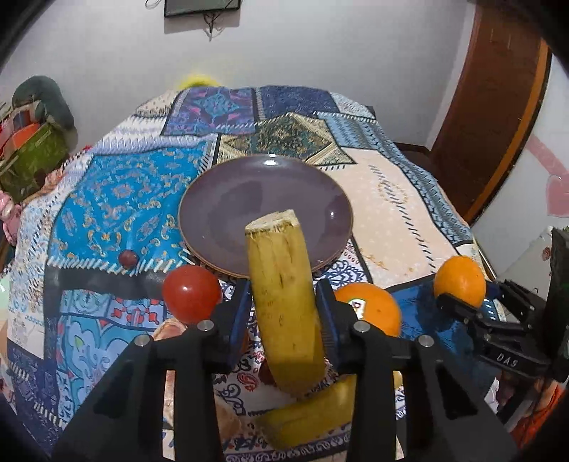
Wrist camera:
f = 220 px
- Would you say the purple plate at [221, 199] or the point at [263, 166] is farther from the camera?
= point at [263, 166]
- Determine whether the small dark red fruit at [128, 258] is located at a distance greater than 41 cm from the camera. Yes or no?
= No.
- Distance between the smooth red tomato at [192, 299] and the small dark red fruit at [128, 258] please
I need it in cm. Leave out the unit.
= 10
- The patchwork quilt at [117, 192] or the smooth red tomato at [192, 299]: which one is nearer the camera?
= smooth red tomato
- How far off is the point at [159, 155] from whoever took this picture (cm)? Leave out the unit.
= 32
